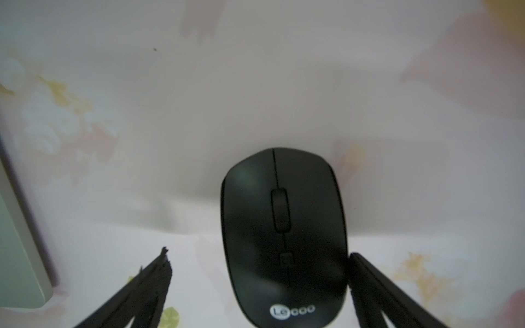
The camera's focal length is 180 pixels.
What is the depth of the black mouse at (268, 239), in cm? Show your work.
Actual size ≈ 5.4 cm
Edges: (223, 243), (346, 234)
Size in pixels = √((346 - 223)² + (243 - 234)²) = 123 px
Depth = focal length × actual size / size in pixels = 180 × 5.4 / 123 = 7.9 cm
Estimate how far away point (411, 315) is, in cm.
5.9
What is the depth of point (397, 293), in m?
0.068
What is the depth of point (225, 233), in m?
0.080
